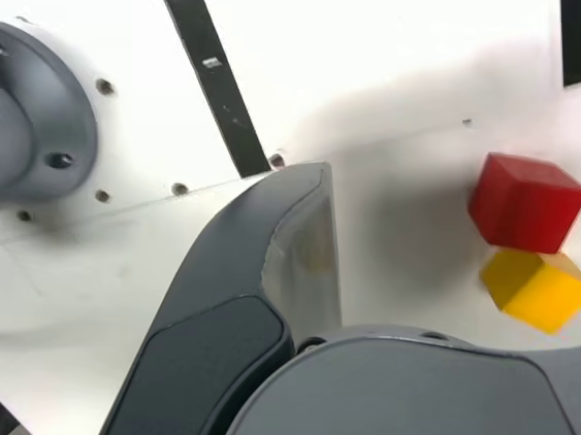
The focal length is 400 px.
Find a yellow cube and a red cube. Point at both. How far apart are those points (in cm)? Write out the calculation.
Yellow cube: at (540, 289), depth: about 22.6 cm
Red cube: at (526, 203), depth: about 20.1 cm
Difference in the image plane: about 5.2 cm
Depth difference = 22.6 - 20.1 = 2.5 cm
Total distance = sqrt(difference in the image plane^2 + depth difference^2) = sqrt(5.2^2 + 2.5^2) = 5.8 cm
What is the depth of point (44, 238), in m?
0.27
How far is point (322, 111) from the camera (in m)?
0.23
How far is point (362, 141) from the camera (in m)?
0.23
